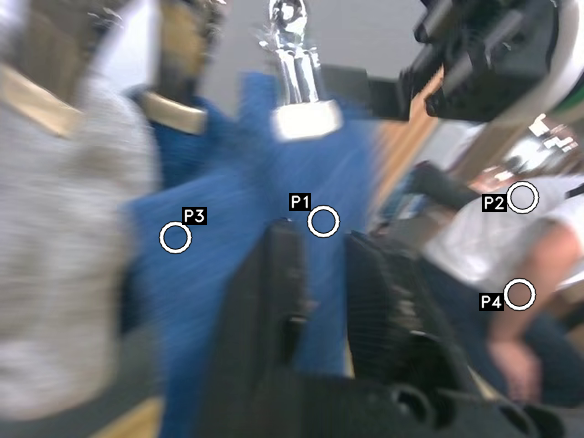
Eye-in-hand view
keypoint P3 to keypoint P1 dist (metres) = 0.043
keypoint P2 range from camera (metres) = 0.906
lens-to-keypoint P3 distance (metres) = 0.102
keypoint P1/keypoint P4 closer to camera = keypoint P1
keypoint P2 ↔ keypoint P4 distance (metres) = 0.247
